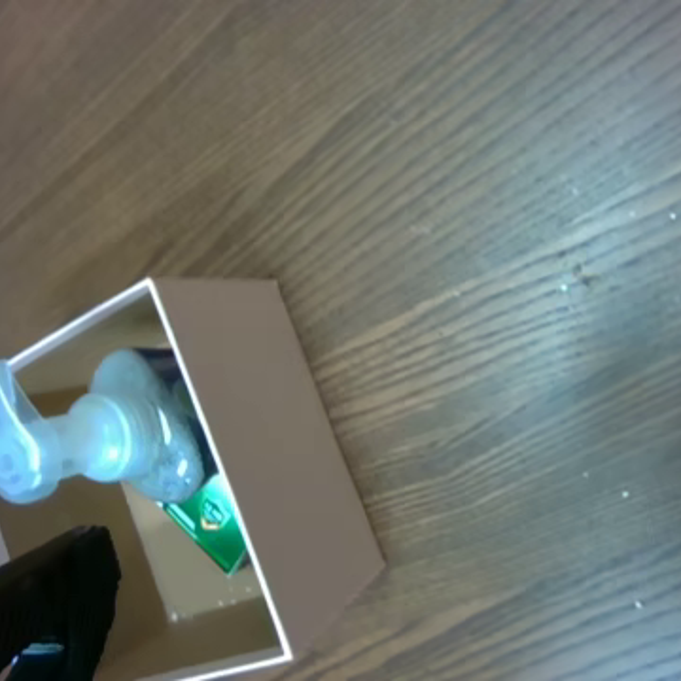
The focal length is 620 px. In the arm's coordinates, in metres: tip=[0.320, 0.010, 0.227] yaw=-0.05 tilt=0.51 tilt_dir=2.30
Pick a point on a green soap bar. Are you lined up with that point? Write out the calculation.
Green soap bar: pixel (205, 517)
Spot straight below the gripper: (571, 375)
Offset right in the image ≈ -0.211 m
Offset up in the image ≈ -0.097 m
Image right, in the arm's axes = (cos(yaw), sin(yaw)) = (cos(-0.05), sin(-0.05)) = (0.999, -0.050)
Image up, in the arm's axes = (-sin(yaw), cos(yaw)) = (0.050, 0.999)
Move = offset right × image right + offset up × image up = -0.211 × (0.999, -0.050) + (-0.097) × (0.050, 0.999) = (-0.216, -0.086) m
New position = tip + move = (0.320, 0.010) + (-0.216, -0.086) = (0.104, -0.076) m
Distance to move = √((-0.216)² + (-0.086)²) = 0.232 m
Lined up (within 0.02 m)? 0.232 ≥ 0.02, so no
